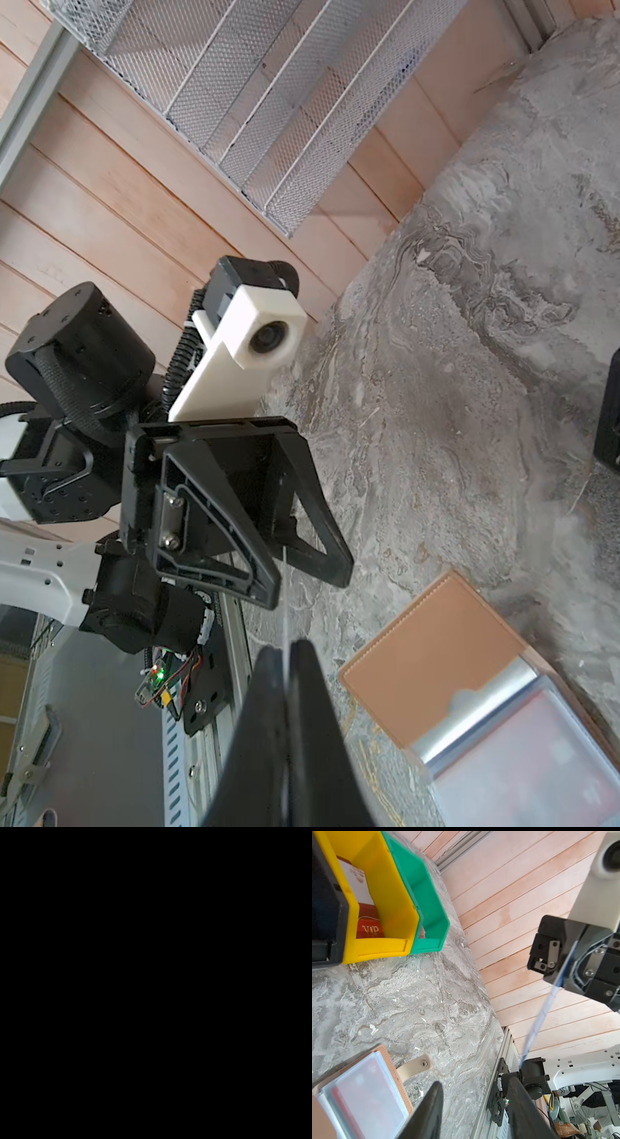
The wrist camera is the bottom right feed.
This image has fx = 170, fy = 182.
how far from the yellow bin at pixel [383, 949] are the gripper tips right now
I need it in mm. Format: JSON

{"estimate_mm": 234}

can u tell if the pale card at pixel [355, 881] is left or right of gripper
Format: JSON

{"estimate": "left"}

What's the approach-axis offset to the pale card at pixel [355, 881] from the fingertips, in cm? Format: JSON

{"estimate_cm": 25.3}

